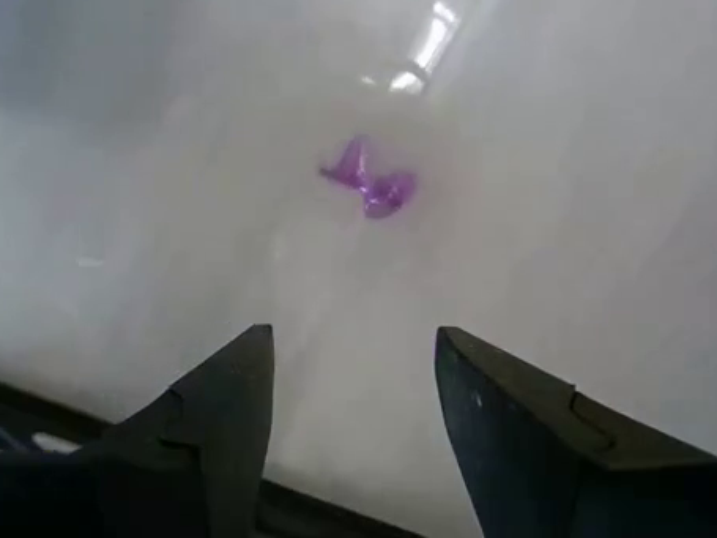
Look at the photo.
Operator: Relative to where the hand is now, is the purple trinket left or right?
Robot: For the purple trinket, it's right.
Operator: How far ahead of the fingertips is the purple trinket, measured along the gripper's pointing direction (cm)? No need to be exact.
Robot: It's 11 centimeters.
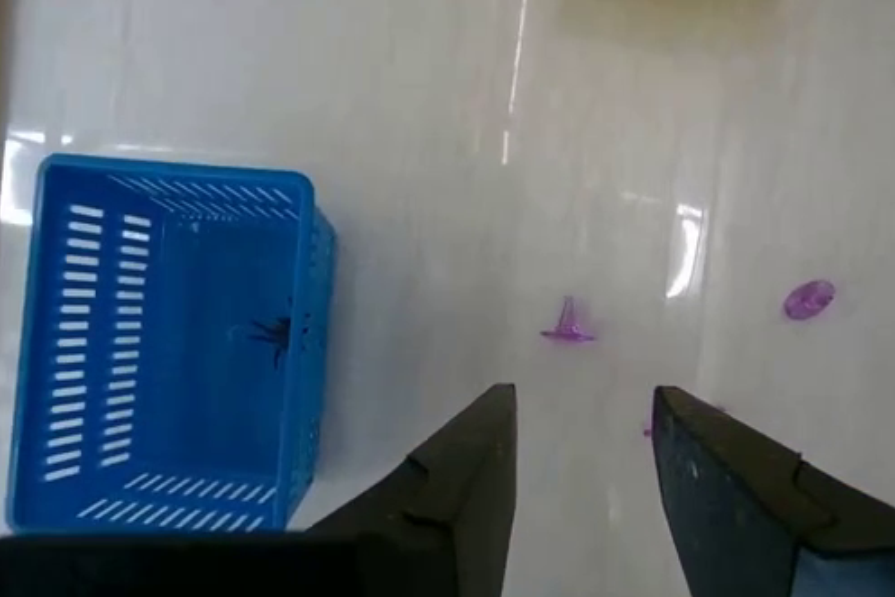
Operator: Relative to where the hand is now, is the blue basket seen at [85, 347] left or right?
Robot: For the blue basket seen at [85, 347], it's left.
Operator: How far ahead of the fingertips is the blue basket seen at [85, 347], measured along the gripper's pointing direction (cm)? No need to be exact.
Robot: It's 13 centimeters.
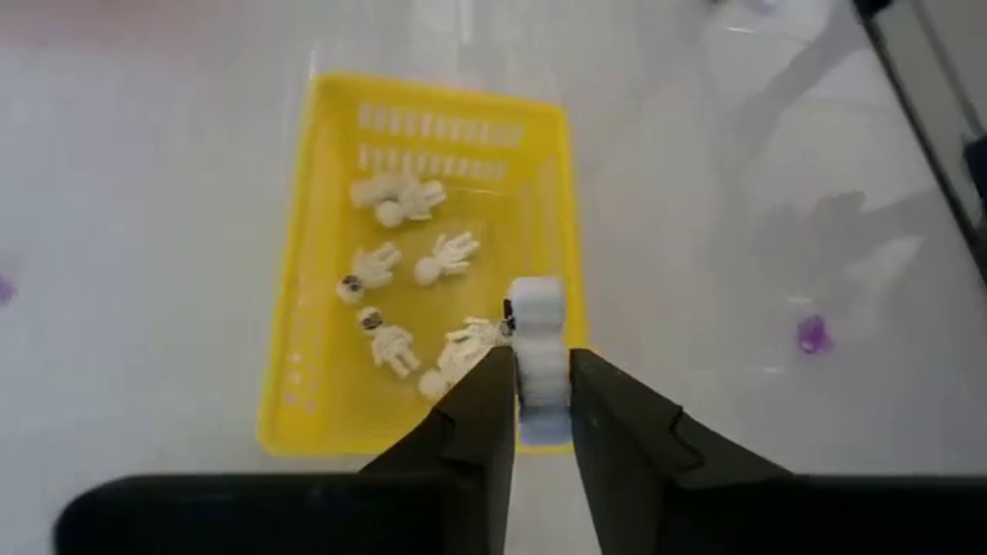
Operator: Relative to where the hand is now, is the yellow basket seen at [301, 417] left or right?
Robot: For the yellow basket seen at [301, 417], it's left.
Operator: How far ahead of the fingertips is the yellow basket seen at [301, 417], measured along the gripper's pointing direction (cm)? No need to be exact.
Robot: It's 5 centimeters.
